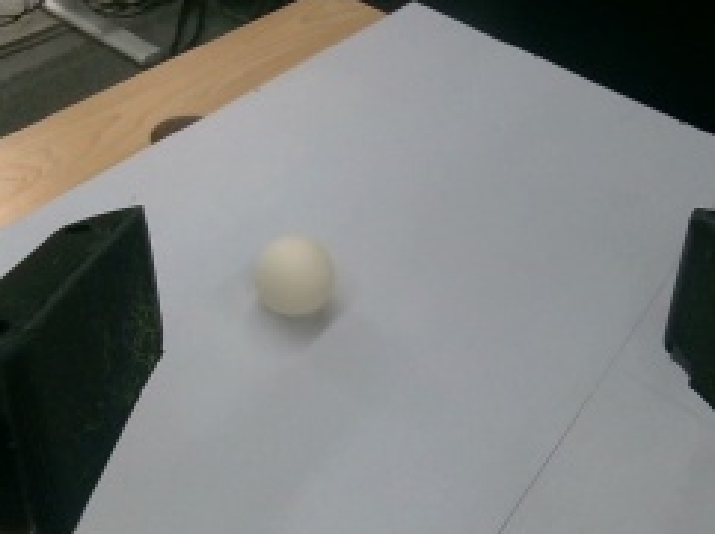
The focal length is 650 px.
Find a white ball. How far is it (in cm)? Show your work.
Pixel: (298, 265)
Opposite edges: (295, 235), (295, 315)
Apparent span = 315 - 235 = 80 px
Physical span ≈ 3.8 cm
Depth = focal length × physical span / apparent span = 650 × 3.8 / 80 = 30.9 cm
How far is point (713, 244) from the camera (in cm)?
9.2
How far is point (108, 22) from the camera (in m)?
1.761
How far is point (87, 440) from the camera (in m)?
0.081
